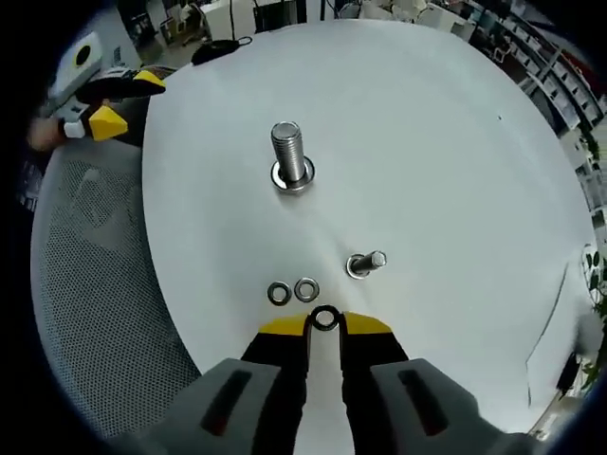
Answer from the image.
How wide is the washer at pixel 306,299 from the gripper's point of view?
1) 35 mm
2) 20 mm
2) 20 mm

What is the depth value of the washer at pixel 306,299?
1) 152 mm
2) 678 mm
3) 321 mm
1) 152 mm

